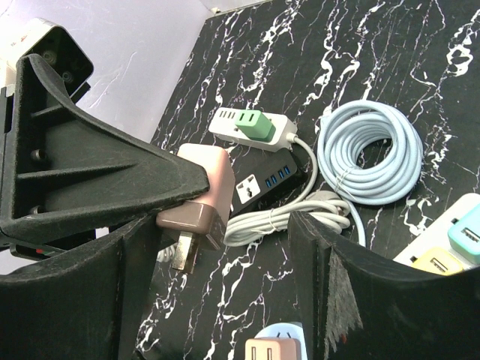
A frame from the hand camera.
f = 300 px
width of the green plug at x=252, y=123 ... 5.7 cm
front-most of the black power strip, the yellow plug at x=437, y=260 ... the yellow plug
